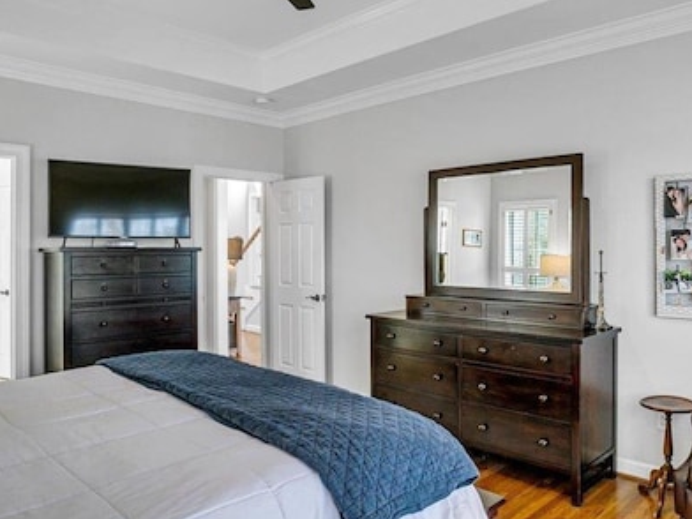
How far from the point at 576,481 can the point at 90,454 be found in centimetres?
231

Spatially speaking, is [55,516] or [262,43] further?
[262,43]

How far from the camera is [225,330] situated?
5.84 metres

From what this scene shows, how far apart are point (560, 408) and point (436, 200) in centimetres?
174

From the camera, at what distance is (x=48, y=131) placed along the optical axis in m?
4.56

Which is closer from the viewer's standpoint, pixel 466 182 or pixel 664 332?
pixel 664 332

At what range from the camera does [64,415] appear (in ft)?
7.21

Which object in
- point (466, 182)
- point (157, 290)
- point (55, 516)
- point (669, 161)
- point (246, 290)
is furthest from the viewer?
point (246, 290)

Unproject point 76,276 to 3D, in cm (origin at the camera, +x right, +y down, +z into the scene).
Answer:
(-184, 11, 429)

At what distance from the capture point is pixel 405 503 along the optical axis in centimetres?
163

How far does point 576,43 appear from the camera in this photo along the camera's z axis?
3.36 m

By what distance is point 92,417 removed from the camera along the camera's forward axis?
85.2 inches

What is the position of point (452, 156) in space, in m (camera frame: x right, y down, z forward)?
(0.80, -0.77, 4.18)

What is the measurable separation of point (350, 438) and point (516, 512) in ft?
5.43

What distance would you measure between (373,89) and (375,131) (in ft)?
1.13

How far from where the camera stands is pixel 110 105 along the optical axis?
189 inches

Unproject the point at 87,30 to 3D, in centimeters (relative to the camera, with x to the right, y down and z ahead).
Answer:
(-166, -149, 394)

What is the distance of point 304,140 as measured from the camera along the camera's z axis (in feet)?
18.1

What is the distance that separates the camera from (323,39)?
4.21m

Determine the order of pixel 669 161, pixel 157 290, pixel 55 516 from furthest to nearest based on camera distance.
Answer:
pixel 157 290 → pixel 669 161 → pixel 55 516

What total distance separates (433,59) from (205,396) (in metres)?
2.72

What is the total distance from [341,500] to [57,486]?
0.71 meters

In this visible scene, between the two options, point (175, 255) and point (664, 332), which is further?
point (175, 255)
